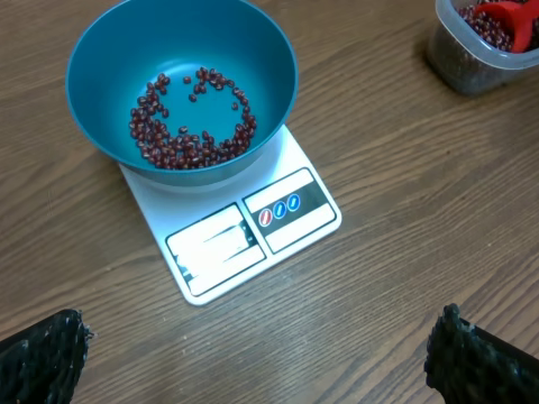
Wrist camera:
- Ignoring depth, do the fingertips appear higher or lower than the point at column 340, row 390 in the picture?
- higher
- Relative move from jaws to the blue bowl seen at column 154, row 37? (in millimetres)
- 96 millimetres left / 62 millimetres up / 276 millimetres forward
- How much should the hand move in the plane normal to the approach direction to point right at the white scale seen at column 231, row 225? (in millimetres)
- 27 millimetres left / 82 millimetres down
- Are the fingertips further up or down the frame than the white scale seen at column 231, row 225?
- down
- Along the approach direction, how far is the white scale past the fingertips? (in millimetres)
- 200 millimetres
